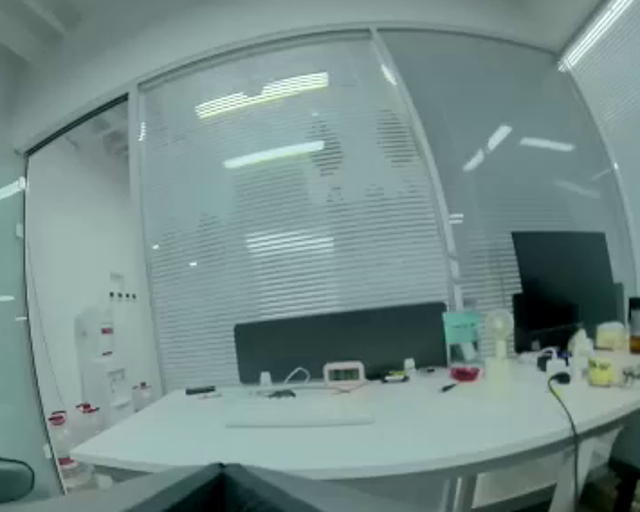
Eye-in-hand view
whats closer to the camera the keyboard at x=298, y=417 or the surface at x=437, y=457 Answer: surface at x=437, y=457
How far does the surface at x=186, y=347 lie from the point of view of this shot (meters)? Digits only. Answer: 0.981
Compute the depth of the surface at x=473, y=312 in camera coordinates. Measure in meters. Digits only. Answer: 1.027
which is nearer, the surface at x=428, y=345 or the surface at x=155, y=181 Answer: surface at x=428, y=345
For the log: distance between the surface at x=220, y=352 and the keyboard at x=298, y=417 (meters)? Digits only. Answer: 0.551
